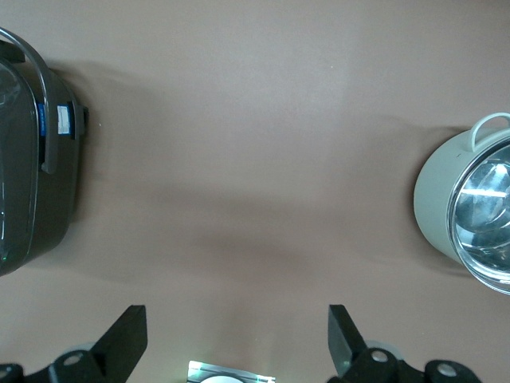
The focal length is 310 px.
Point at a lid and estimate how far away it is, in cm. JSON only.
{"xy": [18, 112], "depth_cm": 42.9}
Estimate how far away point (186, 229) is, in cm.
61.9
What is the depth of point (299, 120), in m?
0.567
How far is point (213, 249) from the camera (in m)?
0.625
